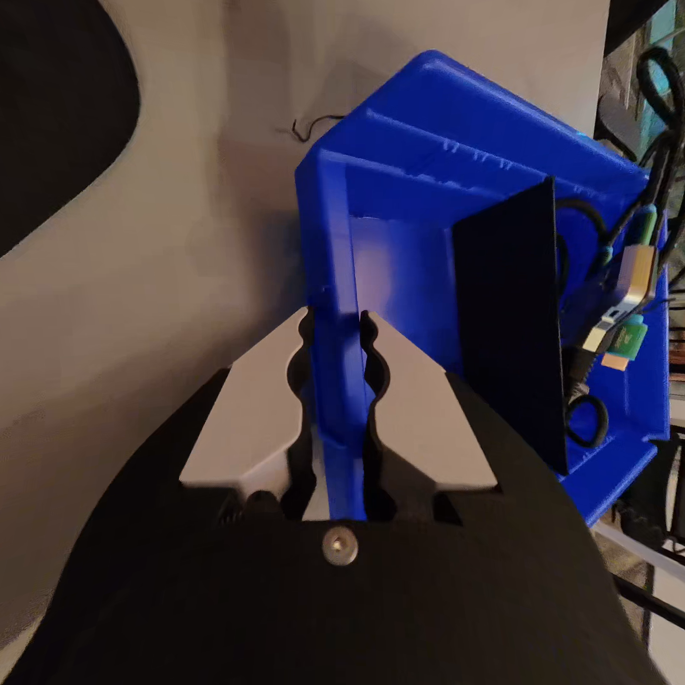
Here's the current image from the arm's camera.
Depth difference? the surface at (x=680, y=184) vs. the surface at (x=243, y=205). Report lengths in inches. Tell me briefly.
With the surface at (x=243, y=205) set to zero depth, the surface at (x=680, y=184) sits at 104.3 inches.

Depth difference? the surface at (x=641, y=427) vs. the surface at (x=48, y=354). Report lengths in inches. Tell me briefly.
With the surface at (x=48, y=354) set to zero depth, the surface at (x=641, y=427) sits at 6.9 inches.

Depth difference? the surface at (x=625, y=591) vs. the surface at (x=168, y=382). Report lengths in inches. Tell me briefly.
With the surface at (x=168, y=382) set to zero depth, the surface at (x=625, y=591) sits at 48.3 inches.

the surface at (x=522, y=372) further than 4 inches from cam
Yes

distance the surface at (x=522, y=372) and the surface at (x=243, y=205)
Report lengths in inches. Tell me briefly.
The Euclidean distance from the surface at (x=522, y=372) to the surface at (x=243, y=205) measures 8.3 inches.

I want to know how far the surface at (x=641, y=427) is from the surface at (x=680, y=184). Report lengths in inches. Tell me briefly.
The estimated distance from the surface at (x=680, y=184) to the surface at (x=641, y=427) is 161.6 inches.

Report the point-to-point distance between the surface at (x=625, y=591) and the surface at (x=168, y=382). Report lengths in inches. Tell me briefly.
As the crow flies, the surface at (x=625, y=591) to the surface at (x=168, y=382) is 84.1 inches.

